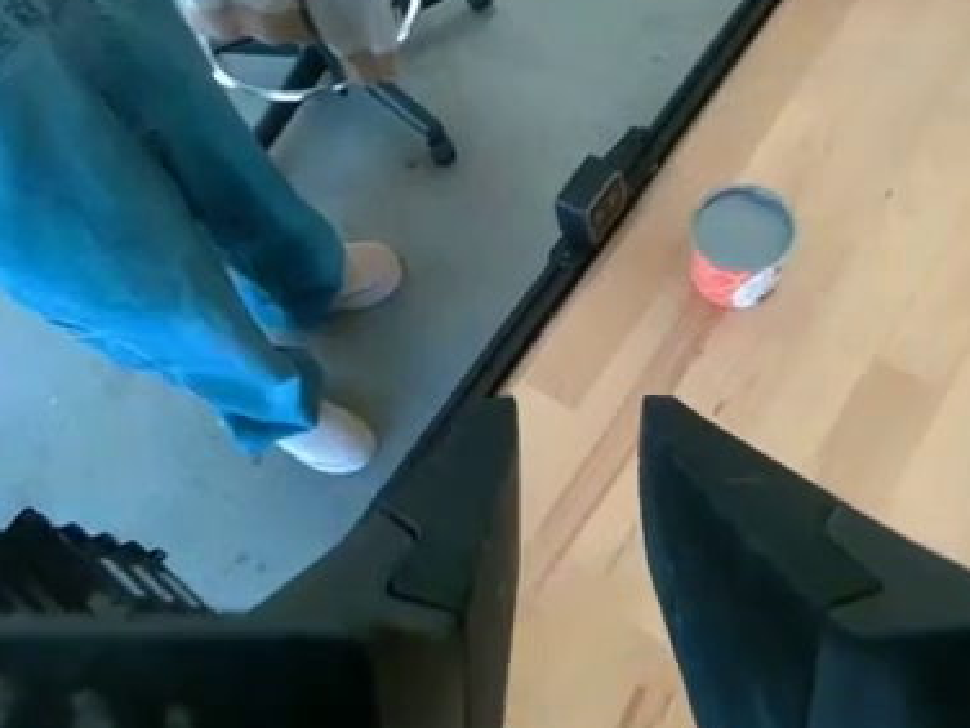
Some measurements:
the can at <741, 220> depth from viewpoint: 532 millimetres
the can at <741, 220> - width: 60 millimetres
